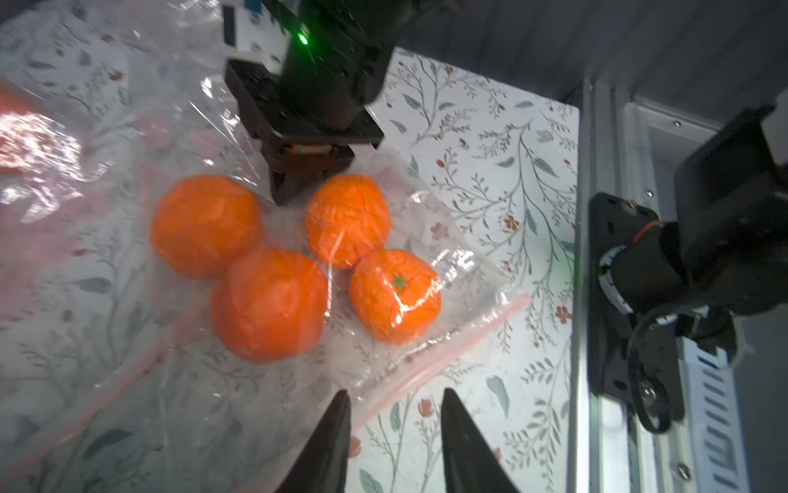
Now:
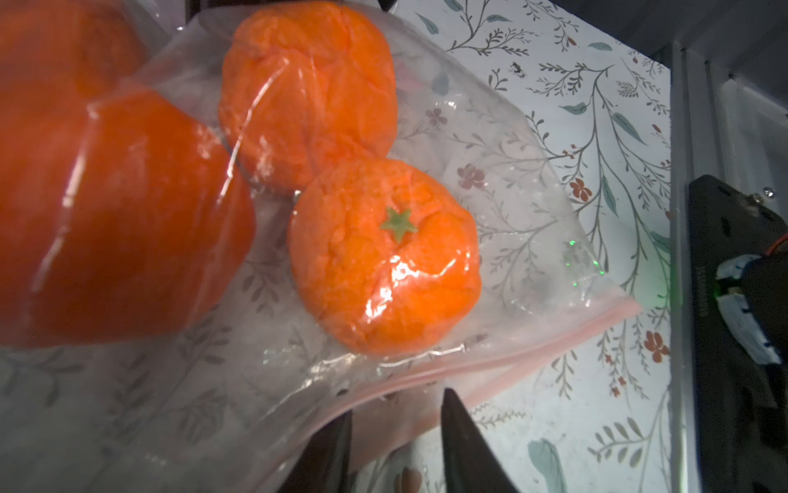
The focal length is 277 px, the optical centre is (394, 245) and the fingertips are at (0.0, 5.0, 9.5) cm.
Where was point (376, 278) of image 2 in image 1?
[392, 308]
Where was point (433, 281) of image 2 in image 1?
[416, 308]
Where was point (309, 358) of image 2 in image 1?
[365, 354]
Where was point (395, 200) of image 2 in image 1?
[397, 271]
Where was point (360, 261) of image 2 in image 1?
[384, 302]
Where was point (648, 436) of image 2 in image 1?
[557, 366]
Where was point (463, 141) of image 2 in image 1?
[432, 208]
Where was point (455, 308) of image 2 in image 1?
[428, 318]
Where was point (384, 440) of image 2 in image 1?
[408, 385]
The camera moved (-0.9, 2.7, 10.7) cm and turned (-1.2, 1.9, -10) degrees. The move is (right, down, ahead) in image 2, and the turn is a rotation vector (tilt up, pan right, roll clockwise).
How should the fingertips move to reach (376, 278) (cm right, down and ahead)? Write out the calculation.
Match in image 1: (392, 308)
Lens distortion: small, but non-square pixels can throw off triangulation
Depth by eye ≈ 8.0 cm
Right of the camera = (x − centre x) × depth ÷ focal length = (376 − 394) × 8.0 ÷ 277 = -0.5 cm
Down from the camera = (y − centre y) × depth ÷ focal length = (278 − 245) × 8.0 ÷ 277 = 1.0 cm
From the fingertips = (right, down, depth) − fingertips = (-0.5, 1.0, 8.0) − (0.0, 5.0, 9.5) = (-0.5, -4.0, -1.5) cm
Would the fingertips close on that exact spot? no
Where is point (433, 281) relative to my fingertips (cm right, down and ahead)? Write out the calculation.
Match in image 1: (416, 308)
Lens distortion: small
Corrected for the turn = (416, 308) rotated by (1.2, -1.9, 10) degrees = (396, 304)
Parallax in x = 396 − 433 = -37 px
Pixels from centre = 396 − 394 = 2 px
Depth = (focal length × move right − pixels from centre × move ahead) ÷ parallax = (277 × (-0.9) − 2 × 10.7) ÷ (-37) = (-249.3 − 21.4) ÷ (-37) = -270.7 ÷ (-37) = 7.3 cm
Right of the camera = (x − centre x) × depth ÷ focal length = (433 − 394) × 7.3 ÷ 277 = 1.0 cm
Down from the camera = (y − centre y) × depth ÷ focal length = (281 − 245) × 7.3 ÷ 277 = 0.9 cm
From the fingertips = (right, down, depth) − fingertips = (1.0, 0.9, 7.3) − (0.0, 5.0, 9.5) = (1.0, -4.1, -2.2) cm
Would the fingertips close on that exact spot? no
